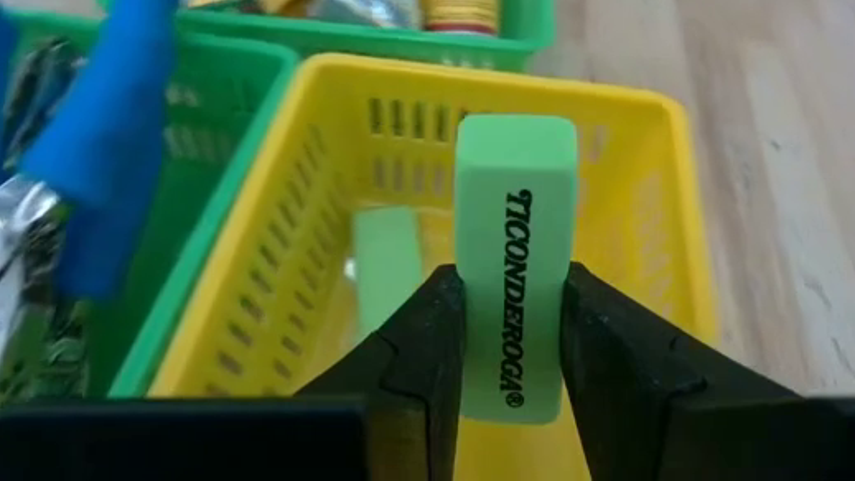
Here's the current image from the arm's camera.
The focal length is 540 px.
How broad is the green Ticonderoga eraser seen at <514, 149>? ~2cm.
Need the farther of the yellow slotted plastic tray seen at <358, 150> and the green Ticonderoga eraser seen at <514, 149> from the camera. The yellow slotted plastic tray.
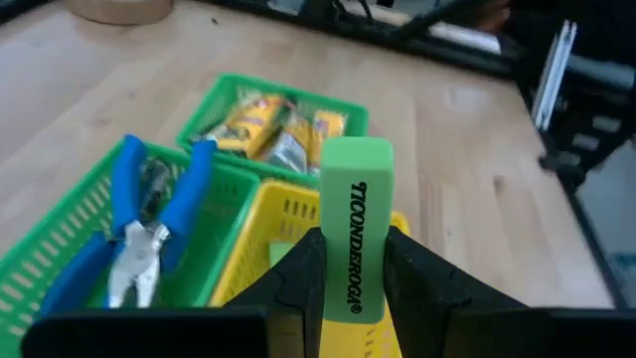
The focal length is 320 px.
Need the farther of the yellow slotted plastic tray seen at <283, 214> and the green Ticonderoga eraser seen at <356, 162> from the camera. The yellow slotted plastic tray.
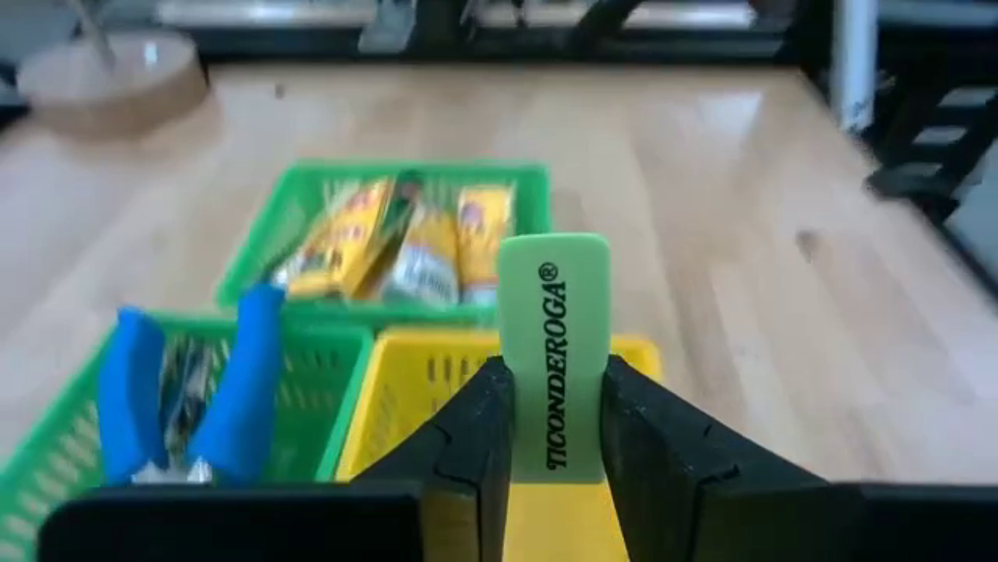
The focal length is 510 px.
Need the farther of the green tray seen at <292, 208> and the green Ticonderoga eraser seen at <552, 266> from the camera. The green tray.
